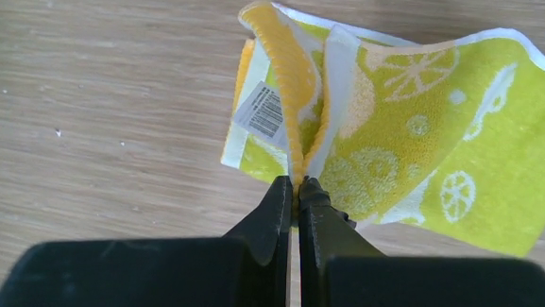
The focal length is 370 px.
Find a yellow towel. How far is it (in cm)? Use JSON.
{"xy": [463, 139], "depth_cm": 26.0}
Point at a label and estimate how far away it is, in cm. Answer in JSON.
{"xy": [259, 115], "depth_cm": 17.9}
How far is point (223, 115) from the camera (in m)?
0.30
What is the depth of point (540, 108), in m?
0.25
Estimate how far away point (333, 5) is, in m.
0.27
